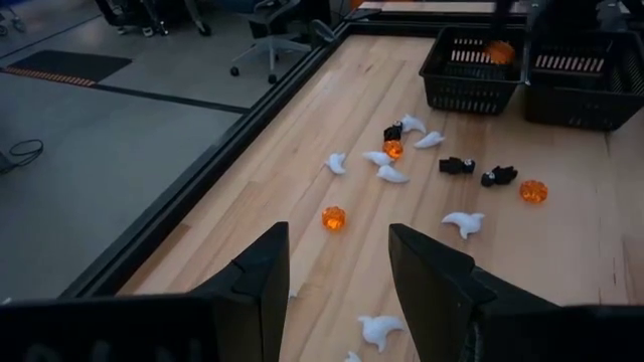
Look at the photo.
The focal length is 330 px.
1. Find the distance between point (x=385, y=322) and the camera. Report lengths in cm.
Looks like 23.8 cm.
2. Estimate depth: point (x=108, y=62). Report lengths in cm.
That's 308.7 cm.
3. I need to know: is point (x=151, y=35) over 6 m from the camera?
no
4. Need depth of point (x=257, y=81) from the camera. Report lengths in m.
It's roughly 2.428 m from the lens.
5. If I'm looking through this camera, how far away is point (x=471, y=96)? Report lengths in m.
I'd say 0.385 m.
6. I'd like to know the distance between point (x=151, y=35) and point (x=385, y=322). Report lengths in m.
I get 4.173 m.
